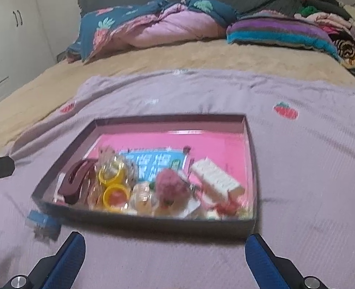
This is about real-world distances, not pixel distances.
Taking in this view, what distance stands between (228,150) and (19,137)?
485 millimetres

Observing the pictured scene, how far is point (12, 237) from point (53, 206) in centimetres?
10.7

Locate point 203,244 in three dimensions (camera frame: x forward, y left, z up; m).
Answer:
(0.230, -0.030, -0.110)

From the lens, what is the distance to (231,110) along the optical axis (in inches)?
18.44

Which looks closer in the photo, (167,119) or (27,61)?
(167,119)

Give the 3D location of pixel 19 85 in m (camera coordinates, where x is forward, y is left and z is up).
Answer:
(2.073, 1.782, 0.751)

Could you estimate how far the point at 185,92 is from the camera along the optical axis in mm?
574

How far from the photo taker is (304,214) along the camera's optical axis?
0.238m

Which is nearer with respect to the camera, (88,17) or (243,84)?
(243,84)

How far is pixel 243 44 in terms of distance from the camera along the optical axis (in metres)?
1.088

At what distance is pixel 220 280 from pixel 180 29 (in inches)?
51.58

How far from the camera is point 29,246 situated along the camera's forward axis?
244 millimetres

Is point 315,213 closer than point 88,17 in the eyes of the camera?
Yes

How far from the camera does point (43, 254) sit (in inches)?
9.22

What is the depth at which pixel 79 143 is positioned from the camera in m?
0.405

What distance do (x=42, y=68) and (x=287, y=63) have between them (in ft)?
8.975

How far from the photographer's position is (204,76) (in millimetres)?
655
